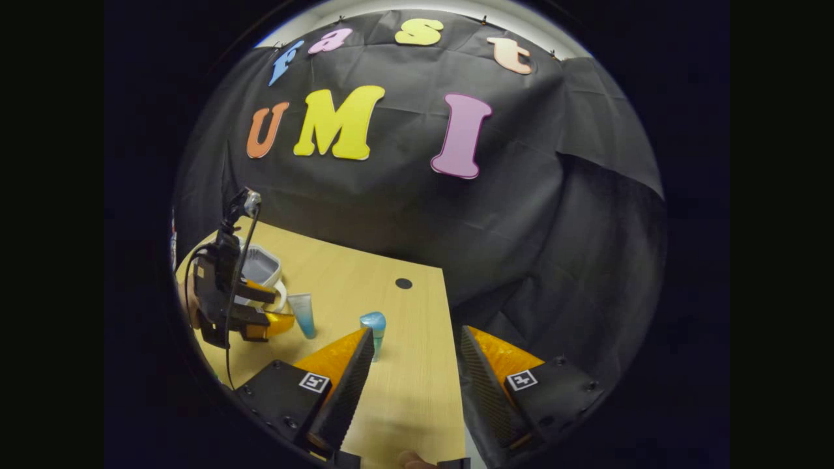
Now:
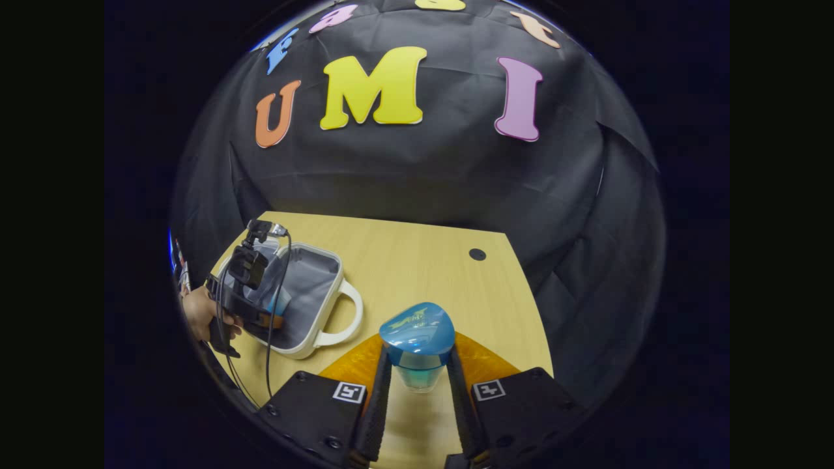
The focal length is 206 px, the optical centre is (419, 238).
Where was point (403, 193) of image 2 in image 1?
[349, 220]
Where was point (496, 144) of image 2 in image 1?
[432, 182]
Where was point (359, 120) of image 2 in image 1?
[322, 151]
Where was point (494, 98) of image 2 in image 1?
[435, 137]
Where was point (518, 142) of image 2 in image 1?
[457, 179]
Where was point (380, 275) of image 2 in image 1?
[309, 287]
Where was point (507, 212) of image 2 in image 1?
[445, 248]
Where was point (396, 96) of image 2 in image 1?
[352, 133]
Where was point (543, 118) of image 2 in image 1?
[488, 155]
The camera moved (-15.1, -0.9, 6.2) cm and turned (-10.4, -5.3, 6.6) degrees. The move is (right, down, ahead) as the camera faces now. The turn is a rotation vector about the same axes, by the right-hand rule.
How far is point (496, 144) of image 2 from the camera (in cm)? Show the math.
Match in image 1: (432, 182)
Lens distortion: too large to triangulate
Estimated depth: about 51.2 cm
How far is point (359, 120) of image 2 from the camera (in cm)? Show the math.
Match in image 1: (322, 151)
Lens distortion: too large to triangulate
Estimated depth: about 51.1 cm
